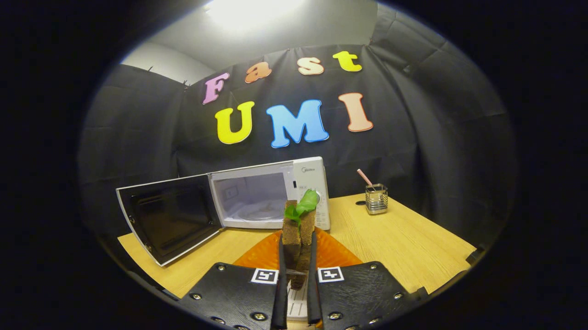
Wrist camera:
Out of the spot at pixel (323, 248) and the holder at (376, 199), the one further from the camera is the holder at (376, 199).
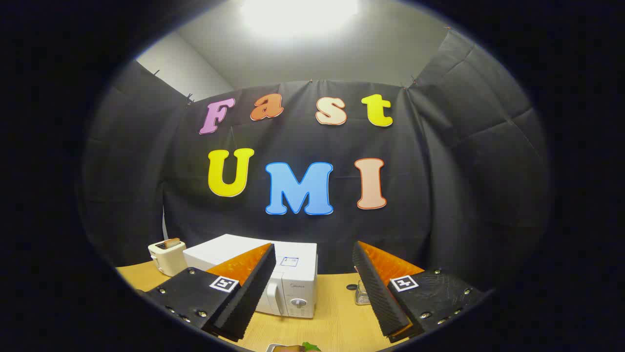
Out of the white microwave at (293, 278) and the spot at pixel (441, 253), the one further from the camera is the spot at pixel (441, 253).
